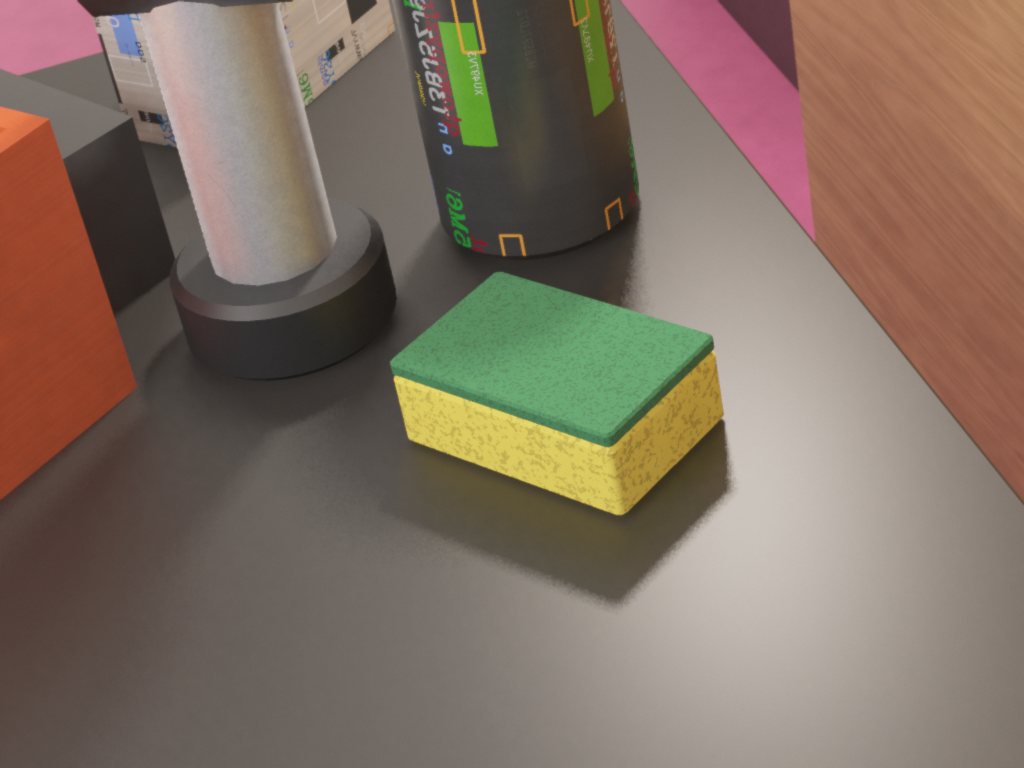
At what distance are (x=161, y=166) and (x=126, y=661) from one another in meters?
0.33

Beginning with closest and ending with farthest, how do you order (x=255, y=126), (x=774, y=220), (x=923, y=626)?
(x=923, y=626), (x=255, y=126), (x=774, y=220)

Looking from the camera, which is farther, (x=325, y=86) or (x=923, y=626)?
(x=325, y=86)

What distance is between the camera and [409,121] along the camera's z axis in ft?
3.33

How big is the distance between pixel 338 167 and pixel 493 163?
0.14 meters

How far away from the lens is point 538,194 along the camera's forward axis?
2.896 ft

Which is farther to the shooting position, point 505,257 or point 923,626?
point 505,257

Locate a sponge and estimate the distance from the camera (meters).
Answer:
(560,390), 0.771 meters

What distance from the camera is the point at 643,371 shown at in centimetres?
77.2

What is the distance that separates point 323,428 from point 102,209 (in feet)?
0.47

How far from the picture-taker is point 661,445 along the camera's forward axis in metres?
0.77

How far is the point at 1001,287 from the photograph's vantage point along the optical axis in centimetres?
105.3

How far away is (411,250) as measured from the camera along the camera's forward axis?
0.93 metres

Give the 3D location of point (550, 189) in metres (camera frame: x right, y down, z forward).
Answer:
(0.015, -0.075, 0.882)

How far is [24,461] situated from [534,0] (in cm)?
25.4

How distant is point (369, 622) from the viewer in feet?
2.45

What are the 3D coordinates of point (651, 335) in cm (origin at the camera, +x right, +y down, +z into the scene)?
(4.8, -1.7, 78.8)

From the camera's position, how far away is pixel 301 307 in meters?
0.85
